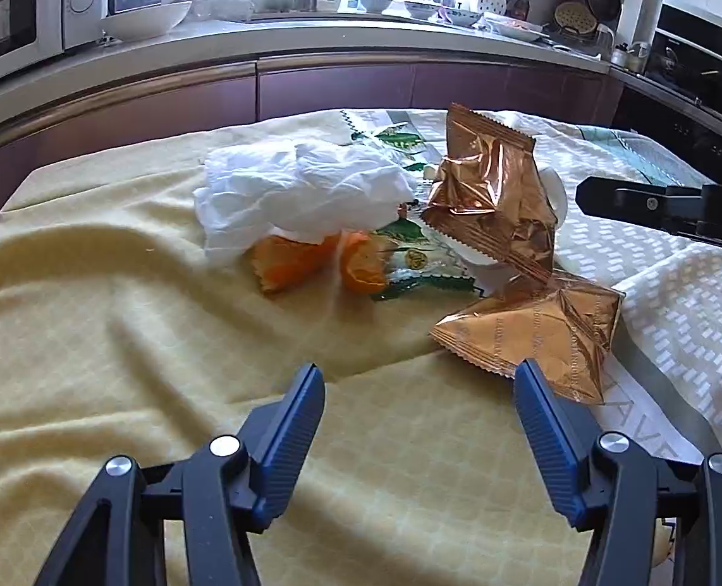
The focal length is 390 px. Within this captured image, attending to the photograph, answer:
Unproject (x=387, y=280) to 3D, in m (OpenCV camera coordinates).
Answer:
(0.013, -0.006, 0.196)

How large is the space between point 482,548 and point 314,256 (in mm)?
154

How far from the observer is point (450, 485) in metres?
0.131

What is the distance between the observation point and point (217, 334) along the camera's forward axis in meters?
0.176

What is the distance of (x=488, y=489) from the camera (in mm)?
130

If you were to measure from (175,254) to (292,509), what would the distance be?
0.489 ft

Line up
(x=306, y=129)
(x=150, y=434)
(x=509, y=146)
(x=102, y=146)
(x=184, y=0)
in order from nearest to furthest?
(x=150, y=434) < (x=509, y=146) < (x=306, y=129) < (x=102, y=146) < (x=184, y=0)

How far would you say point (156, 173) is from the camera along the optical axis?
0.291 metres

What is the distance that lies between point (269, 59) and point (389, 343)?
55.9 centimetres

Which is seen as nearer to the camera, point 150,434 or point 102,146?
point 150,434

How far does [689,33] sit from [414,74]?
1587mm

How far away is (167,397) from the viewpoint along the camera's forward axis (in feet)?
0.478

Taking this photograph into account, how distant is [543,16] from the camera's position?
139.0cm

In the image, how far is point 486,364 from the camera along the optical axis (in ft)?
0.534

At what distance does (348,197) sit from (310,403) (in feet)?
0.348

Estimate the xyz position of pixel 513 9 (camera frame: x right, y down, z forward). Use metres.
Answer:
(0.622, -1.247, 1.279)

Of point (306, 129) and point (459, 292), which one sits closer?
point (459, 292)

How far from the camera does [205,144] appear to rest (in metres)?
0.335

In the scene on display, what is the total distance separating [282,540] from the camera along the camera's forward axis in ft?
0.365

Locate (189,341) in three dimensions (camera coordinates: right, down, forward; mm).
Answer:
(-81, 23, 170)

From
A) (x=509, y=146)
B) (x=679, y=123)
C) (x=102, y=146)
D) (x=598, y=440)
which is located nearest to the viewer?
(x=598, y=440)

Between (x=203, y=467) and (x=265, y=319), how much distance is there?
113 mm
